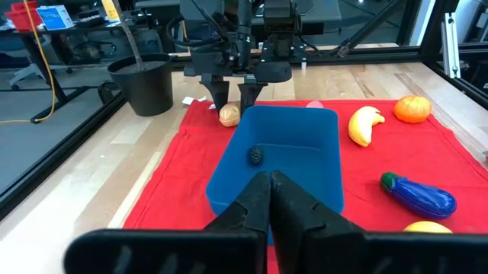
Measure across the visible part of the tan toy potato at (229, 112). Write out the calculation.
Real size ≈ 4.4 cm
Opposite edges: (229, 102), (229, 126)
Size in pixels = 126 − 102 = 24 px
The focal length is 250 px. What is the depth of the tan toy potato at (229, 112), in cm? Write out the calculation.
Depth = focal length × real size / size in pixels = 250 × 4.4 / 24 = 45.8 cm
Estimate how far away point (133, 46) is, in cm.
45.5
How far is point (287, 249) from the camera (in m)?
0.074
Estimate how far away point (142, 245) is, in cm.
3.5
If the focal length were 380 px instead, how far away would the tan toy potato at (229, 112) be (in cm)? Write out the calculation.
Depth = focal length × real size / size in pixels = 380 × 4.4 / 24 = 69.7 cm
